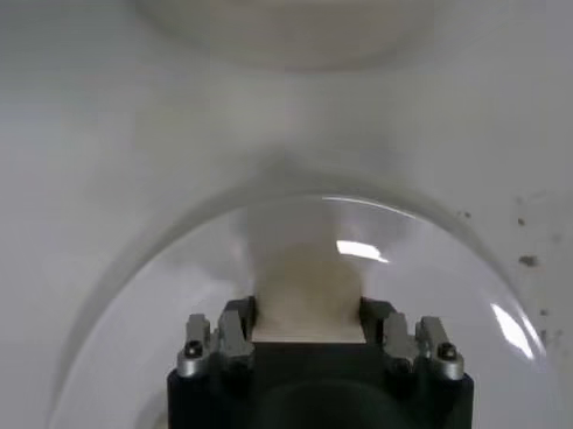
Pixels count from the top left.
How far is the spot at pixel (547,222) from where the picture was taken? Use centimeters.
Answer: I'd say 29.4 centimeters.
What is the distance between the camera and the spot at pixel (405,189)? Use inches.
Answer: It's roughly 11.2 inches from the lens.
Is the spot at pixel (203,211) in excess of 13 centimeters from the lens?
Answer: yes
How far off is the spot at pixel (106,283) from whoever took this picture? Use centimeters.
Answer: 25.2 centimeters from the camera.
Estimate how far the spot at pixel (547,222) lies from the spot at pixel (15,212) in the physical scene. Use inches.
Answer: roughly 15.2 inches
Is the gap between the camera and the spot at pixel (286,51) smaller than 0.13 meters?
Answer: no
